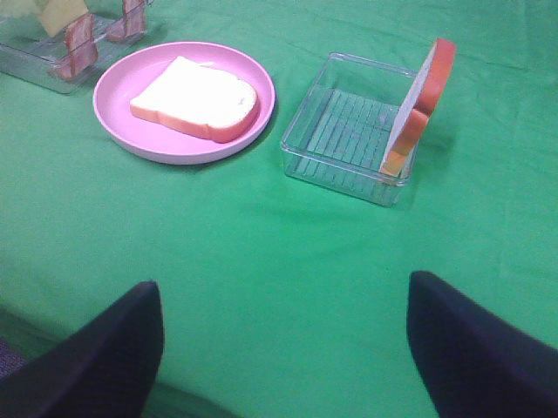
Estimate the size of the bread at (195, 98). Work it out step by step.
Physical size ≈ 13.2 cm
Edges: (150, 83), (254, 119)
Size in pixels = √((254 - 150)² + (119 - 83)²) = 110 px
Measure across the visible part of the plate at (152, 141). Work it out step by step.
Physical size ≈ 20.2 cm
Edges: (93, 103), (274, 103)
Size in pixels = 274 - 93 = 181 px
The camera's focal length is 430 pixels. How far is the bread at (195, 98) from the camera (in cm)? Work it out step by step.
Distance = focal length · physical size / size in pixels = 430 · 13.2 / 110 = 51.6 cm
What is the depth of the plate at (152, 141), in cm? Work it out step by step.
Distance = focal length · physical size / size in pixels = 430 · 20.2 / 181 = 48.0 cm
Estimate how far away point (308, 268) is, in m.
0.397
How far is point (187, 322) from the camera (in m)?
0.358
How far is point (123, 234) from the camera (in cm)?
41.0
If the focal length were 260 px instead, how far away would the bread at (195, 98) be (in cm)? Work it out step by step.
Distance = focal length · physical size / size in pixels = 260 · 13.2 / 110 = 31.2 cm
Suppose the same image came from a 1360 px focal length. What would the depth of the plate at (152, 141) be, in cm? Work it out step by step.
Distance = focal length · physical size / size in pixels = 1360 · 20.2 / 181 = 151.8 cm
